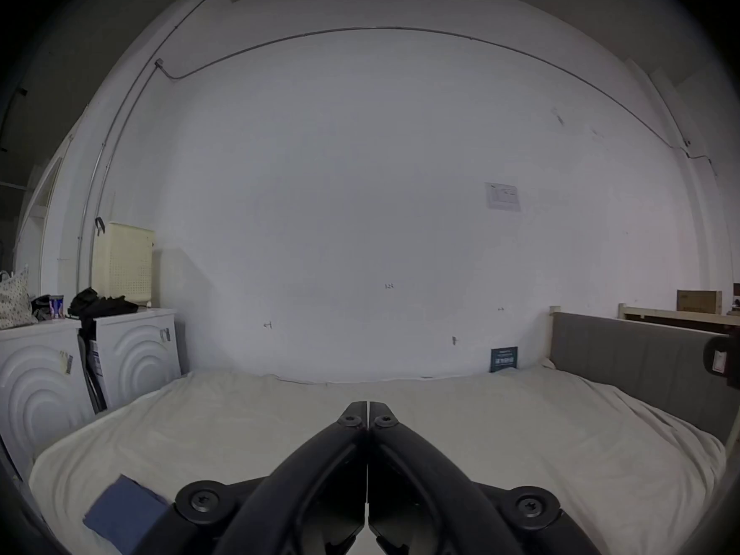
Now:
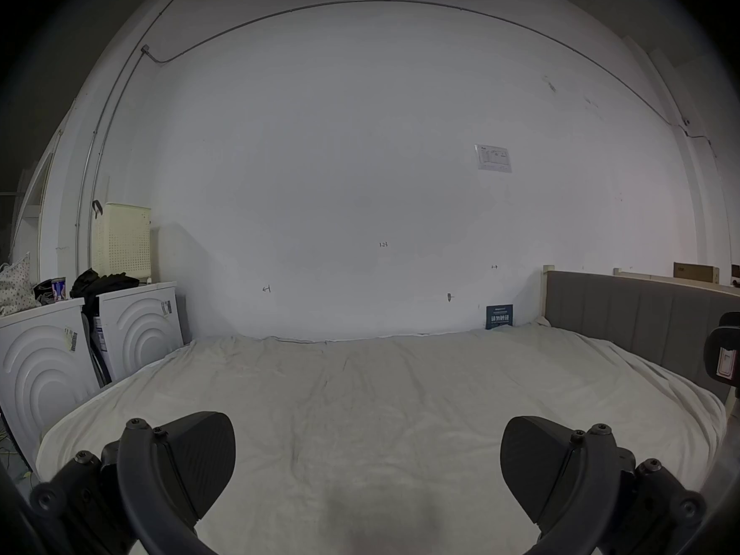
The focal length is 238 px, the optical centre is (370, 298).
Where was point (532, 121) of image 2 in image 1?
[540, 156]
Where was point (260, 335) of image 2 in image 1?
[260, 371]
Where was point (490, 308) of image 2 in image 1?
[495, 351]
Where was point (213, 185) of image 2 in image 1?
[218, 213]
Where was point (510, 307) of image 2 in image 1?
[515, 349]
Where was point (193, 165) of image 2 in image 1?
[199, 189]
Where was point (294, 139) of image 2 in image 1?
[301, 172]
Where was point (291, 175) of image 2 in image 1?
[297, 209]
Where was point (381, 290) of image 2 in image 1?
[385, 332]
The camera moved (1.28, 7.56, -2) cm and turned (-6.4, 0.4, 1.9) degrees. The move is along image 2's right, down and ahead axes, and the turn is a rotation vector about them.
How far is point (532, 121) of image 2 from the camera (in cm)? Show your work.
In image 1: (540, 156)
Lens distortion: too large to triangulate
Depth ≈ 105.0 cm
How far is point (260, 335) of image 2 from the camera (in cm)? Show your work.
In image 1: (260, 371)
Lens distortion: too large to triangulate
Depth ≈ 125.5 cm
